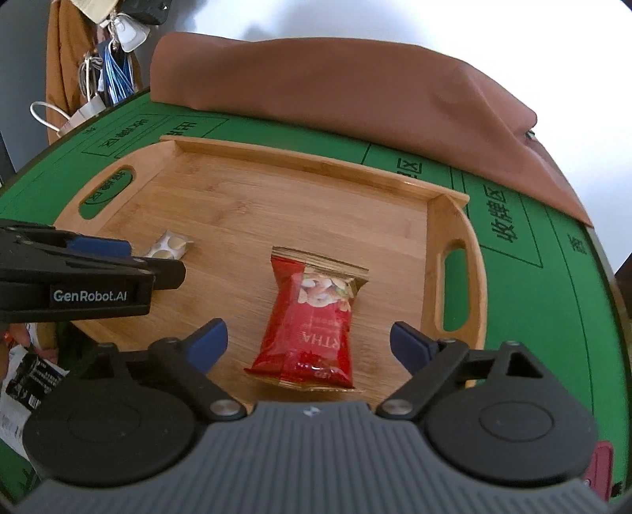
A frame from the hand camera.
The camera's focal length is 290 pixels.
What's the depth to the point at (497, 254)?
A. 25.8 cm
B. 12.3 cm
A

Would you say the point at (378, 333) lies more than 32 cm from where the camera is?
A. Yes
B. No
B

How much farther from the viewer is the point at (364, 148) than the point at (256, 216)?
A. 18.1 cm
B. 6.1 cm
C. 8.8 cm
D. 12.6 cm
D

